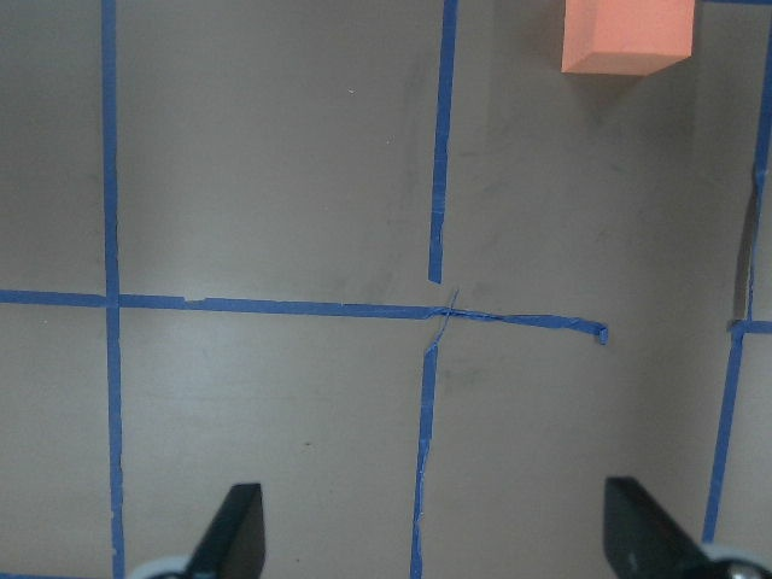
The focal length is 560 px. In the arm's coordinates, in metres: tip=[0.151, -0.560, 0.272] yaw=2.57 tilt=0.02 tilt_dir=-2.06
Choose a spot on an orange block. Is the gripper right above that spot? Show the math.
Orange block: at (615, 36)
Spot straight below the gripper: (406, 338)
Gap right in the picture ≈ 0.131 m
Gap up in the picture ≈ 0.198 m
Picture right, in the arm's axes = (cos(yaw), sin(yaw)) = (cos(2.57), sin(2.57)) = (-0.841, 0.541)
Picture up, in the arm's axes = (-sin(yaw), cos(yaw)) = (-0.541, -0.841)
Move = gap right × picture right + gap up × picture up = 0.131 × (-0.841, 0.541) + 0.198 × (-0.541, -0.841) = (-0.217, -0.096) m
New position = tip + move = (0.151, -0.560) + (-0.217, -0.096) = (-0.066, -0.656) m
Distance to move = √((-0.217)² + (-0.096)²) = 0.237 m
Lined up (within 0.02 m)? 0.237 ≥ 0.02, so no
